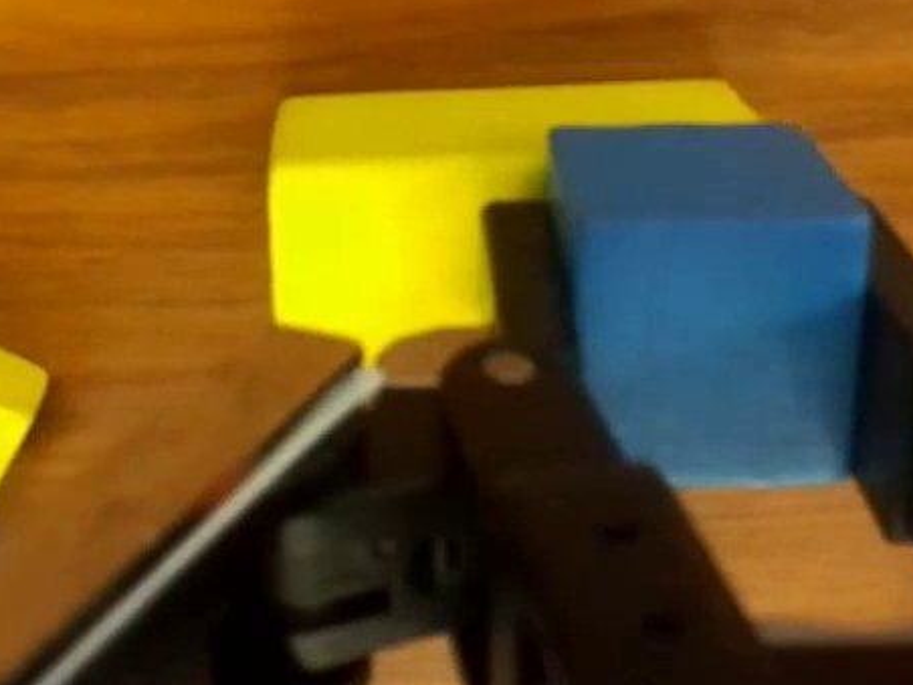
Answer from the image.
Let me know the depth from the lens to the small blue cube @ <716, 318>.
14.3 cm
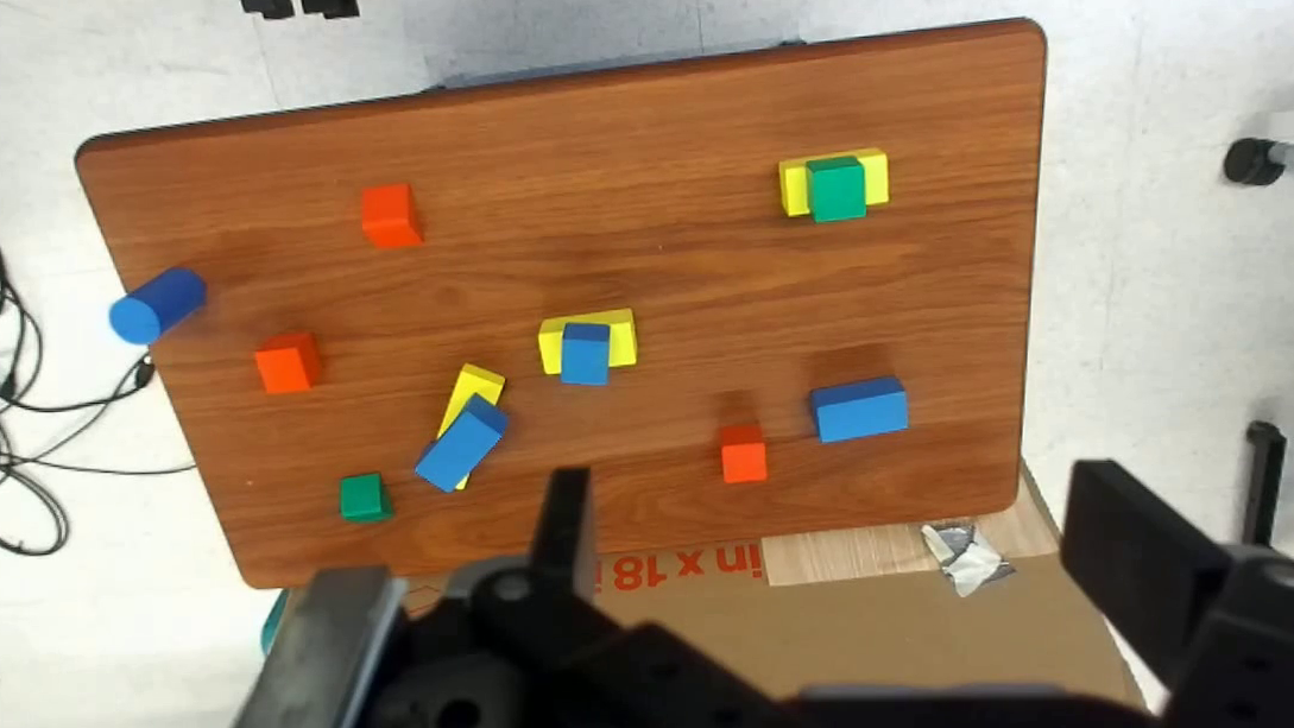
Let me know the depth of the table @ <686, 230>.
55.5 cm
